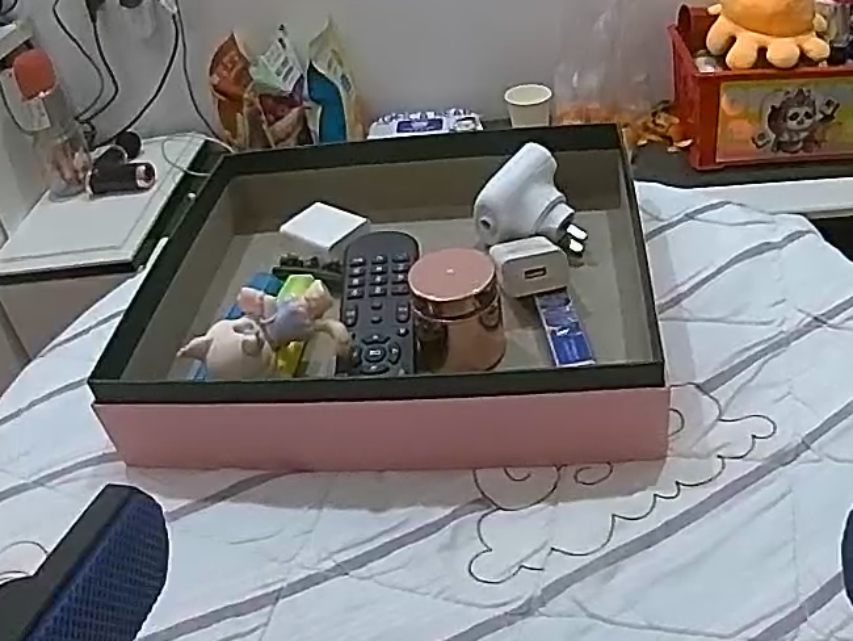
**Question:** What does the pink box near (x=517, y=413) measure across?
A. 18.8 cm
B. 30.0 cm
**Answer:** B

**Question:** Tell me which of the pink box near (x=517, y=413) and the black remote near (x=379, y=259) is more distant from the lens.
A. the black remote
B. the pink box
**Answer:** A

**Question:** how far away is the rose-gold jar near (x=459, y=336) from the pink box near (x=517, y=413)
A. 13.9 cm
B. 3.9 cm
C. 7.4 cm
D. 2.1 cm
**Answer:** C

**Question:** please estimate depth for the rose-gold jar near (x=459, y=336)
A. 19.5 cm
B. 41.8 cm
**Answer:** B

